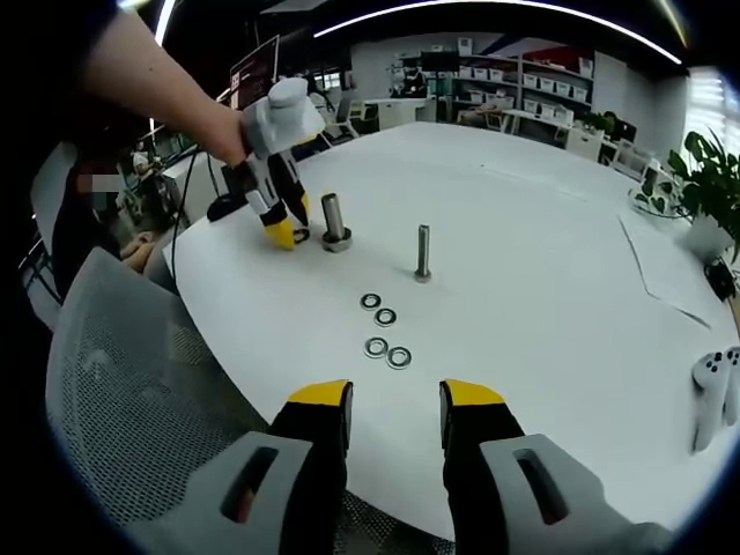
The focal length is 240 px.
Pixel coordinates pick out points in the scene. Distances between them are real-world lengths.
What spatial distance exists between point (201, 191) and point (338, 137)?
139.7 cm

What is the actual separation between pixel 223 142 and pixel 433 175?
384 millimetres

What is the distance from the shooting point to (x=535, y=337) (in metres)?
0.183

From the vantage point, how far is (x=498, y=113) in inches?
122.51

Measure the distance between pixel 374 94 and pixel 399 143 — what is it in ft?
15.345

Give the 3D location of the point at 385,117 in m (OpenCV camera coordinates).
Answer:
(-0.002, -2.227, 2.922)

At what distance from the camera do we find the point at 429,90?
3005mm

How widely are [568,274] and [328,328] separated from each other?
273 mm

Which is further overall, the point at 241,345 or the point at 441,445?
the point at 241,345

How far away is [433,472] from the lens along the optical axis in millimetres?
119

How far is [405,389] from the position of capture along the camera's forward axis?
167mm

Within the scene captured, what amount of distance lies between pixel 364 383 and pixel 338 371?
0.95 inches

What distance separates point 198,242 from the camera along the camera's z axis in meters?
0.368

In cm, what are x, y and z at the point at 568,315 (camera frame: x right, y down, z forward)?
(18.3, 3.9, 19.3)

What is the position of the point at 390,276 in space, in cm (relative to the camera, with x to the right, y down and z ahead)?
(0.5, 0.1, 25.4)

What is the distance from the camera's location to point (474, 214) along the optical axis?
1.102ft

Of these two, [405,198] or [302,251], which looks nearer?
[302,251]

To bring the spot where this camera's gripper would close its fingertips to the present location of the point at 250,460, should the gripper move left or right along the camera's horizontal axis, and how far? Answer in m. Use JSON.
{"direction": "left", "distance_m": 0.050}

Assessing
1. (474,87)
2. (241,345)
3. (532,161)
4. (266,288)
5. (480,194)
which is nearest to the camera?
(241,345)

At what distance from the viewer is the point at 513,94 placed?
3.125 meters

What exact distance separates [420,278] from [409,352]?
0.273 ft

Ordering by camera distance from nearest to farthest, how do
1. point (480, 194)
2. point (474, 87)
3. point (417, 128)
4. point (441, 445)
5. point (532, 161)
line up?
point (441, 445)
point (480, 194)
point (532, 161)
point (417, 128)
point (474, 87)

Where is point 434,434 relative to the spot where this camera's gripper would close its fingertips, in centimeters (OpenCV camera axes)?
(2.2, 5.3, 1.1)

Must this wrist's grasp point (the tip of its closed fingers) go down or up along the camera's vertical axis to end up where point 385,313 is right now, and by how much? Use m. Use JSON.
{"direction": "up", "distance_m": 0.021}

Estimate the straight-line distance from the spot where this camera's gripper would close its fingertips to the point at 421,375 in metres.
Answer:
0.053

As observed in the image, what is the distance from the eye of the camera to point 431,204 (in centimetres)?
36.3

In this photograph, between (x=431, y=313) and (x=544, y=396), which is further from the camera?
(x=431, y=313)
